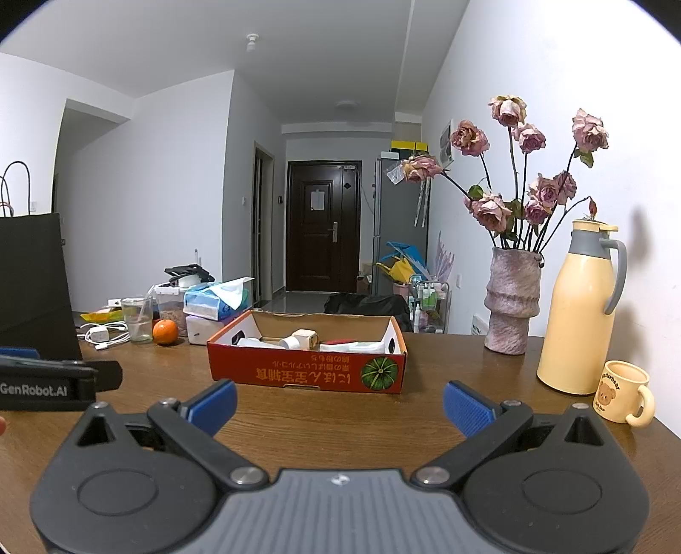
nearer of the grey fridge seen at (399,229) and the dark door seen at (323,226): The grey fridge.
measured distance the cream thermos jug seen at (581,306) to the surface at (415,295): 1.8 metres.
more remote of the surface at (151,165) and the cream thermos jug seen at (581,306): The surface at (151,165).
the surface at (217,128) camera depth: 2.6 metres.
